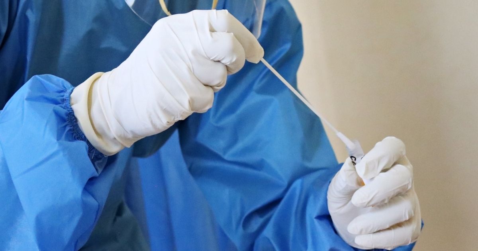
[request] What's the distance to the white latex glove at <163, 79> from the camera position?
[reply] The camera is 63 cm from the white latex glove at <163, 79>.
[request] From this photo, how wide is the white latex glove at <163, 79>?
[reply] Something like 8 cm.
